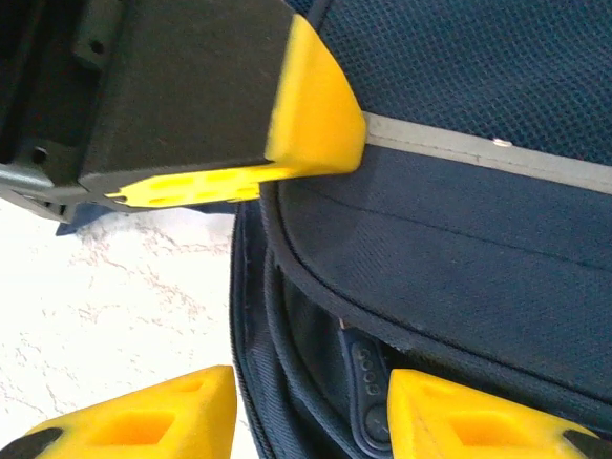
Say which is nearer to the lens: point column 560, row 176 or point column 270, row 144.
point column 270, row 144

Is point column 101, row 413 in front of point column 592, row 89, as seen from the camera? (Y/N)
Y.

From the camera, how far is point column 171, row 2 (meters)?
0.081

